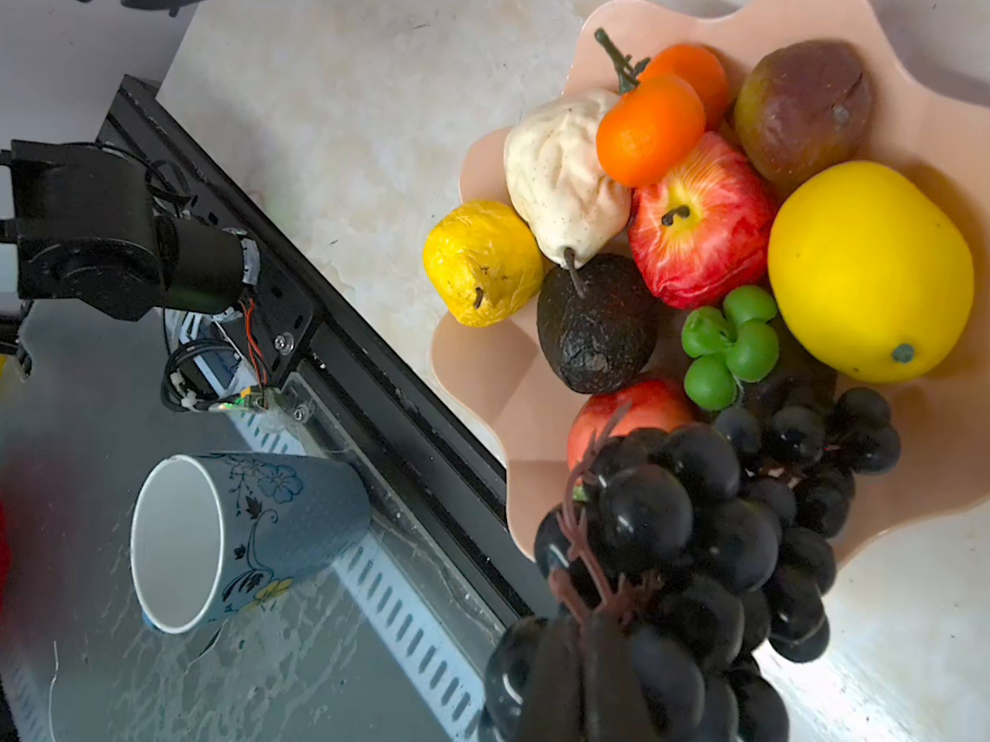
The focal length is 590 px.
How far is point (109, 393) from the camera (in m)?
0.54
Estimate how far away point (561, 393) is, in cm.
29.8
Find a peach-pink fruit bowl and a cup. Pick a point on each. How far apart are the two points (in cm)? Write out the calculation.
Peach-pink fruit bowl: at (971, 469), depth ≈ 19.1 cm
Cup: at (240, 532), depth ≈ 28.7 cm
Gap across the image ≈ 29.9 cm
Depth gap = 28.7 − 19.1 = 9.6 cm
Straight-line distance = √(gap across the image² + depth gap²) = √(29.9² + 9.6²) = 31.4 cm
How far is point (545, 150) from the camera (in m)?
0.24
